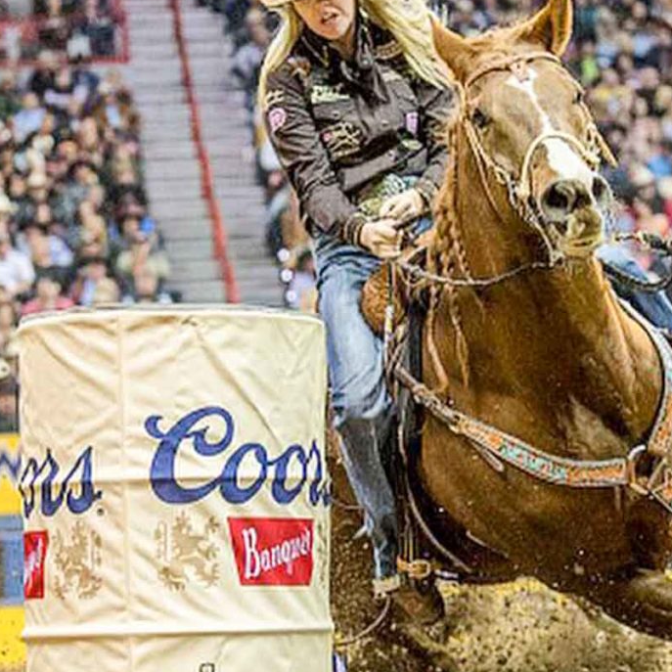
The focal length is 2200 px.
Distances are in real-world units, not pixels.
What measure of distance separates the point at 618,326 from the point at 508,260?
427mm

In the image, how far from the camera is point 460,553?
22.5ft

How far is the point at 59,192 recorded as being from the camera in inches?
767

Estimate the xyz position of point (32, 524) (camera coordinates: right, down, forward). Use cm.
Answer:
(-76, 47, 552)

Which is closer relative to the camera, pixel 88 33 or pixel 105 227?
pixel 105 227

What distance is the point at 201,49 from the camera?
23.4m

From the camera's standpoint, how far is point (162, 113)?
73.3ft

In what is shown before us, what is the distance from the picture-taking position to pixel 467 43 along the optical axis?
6152 mm

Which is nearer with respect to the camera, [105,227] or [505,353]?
[505,353]

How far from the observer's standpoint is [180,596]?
536cm

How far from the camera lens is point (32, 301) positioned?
696 inches

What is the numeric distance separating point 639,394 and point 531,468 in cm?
39

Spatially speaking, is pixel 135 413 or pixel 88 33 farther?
pixel 88 33

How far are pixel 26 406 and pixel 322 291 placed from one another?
1.87 meters

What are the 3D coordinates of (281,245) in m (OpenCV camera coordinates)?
(-0.47, -0.79, 18.97)

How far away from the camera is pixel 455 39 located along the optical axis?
6.18 metres

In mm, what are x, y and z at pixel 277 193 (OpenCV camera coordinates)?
(-523, -1272, 19572)

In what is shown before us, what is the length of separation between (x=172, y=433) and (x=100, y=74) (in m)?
17.5

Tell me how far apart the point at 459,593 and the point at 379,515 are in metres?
1.87

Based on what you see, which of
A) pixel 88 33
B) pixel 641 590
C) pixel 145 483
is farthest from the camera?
pixel 88 33

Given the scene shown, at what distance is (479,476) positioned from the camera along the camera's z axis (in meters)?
6.39

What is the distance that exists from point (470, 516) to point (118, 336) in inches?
61.5

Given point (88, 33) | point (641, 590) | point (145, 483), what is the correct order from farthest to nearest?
point (88, 33), point (641, 590), point (145, 483)
